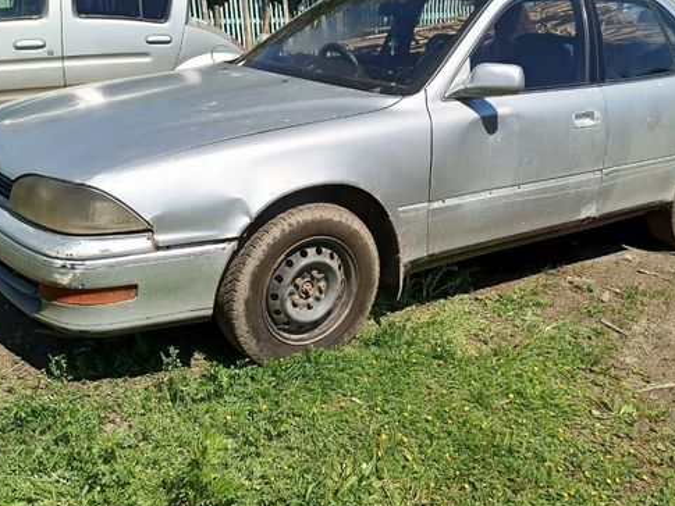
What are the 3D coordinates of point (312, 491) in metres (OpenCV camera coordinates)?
(-0.08, 0.80, 2.64)

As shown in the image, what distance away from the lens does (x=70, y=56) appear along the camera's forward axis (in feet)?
18.8

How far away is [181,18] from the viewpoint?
6276mm

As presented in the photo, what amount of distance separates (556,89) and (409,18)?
0.84 m

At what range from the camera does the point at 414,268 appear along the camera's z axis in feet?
12.0

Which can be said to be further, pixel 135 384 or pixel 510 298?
pixel 510 298

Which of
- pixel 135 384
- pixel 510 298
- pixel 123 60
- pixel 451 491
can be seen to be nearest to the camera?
pixel 451 491

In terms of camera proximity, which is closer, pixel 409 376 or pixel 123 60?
pixel 409 376

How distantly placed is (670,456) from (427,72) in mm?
1922

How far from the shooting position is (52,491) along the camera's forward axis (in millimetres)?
2545

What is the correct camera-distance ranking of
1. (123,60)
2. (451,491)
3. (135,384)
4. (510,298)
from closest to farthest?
(451,491) < (135,384) < (510,298) < (123,60)

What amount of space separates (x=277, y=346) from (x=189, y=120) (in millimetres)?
1031

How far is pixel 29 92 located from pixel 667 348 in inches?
179

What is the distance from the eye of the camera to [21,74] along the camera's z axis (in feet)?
18.1

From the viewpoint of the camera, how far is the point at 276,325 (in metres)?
3.32

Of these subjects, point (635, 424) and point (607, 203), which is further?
point (607, 203)

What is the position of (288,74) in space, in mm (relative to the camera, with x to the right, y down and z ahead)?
(-255, -936, 3998)

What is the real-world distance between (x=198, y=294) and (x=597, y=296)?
239 cm

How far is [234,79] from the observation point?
3.93 meters

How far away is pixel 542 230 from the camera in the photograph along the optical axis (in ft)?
13.4

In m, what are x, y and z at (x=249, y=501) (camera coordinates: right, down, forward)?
(-0.29, 0.81, 2.59)

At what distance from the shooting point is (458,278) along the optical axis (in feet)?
14.4

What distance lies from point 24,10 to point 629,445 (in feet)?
16.3
